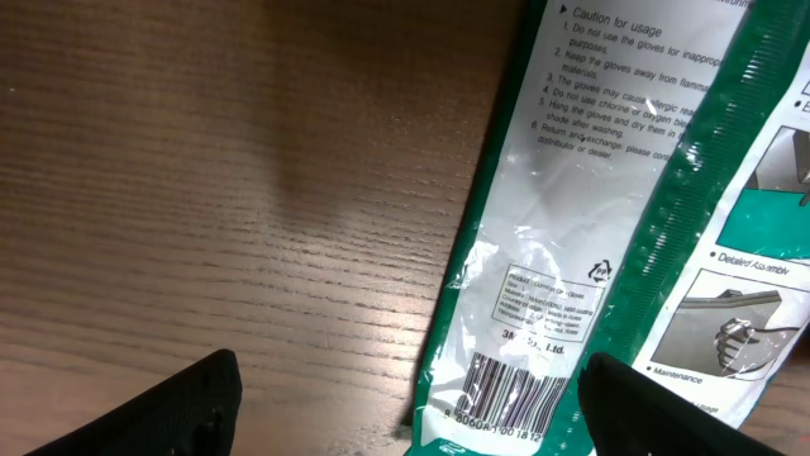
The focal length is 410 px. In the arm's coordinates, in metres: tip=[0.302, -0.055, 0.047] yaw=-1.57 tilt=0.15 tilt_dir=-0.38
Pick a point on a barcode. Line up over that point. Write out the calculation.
Barcode: pixel (510, 399)
Going straight down, the gripper lands at: (396, 271)
Gap right in the image ≈ 0.042 m
Gap up in the image ≈ -0.046 m
Image right, in the arm's axes = (cos(yaw), sin(yaw)) = (cos(-1.57), sin(-1.57)) = (0.001, -1.000)
Image up, in the arm's axes = (-sin(yaw), cos(yaw)) = (1.000, 0.001)
Move = gap right × image right + gap up × image up = 0.042 × (0.001, -1.000) + (-0.046) × (1.000, 0.001) = (-0.046, -0.042) m
New position = tip + move = (0.302, -0.055) + (-0.046, -0.042) = (0.256, -0.097) m
Distance to move = √((-0.046)² + (-0.042)²) = 0.062 m
Lined up before the move (within 0.02 m)? 0.062 ≥ 0.02, so no
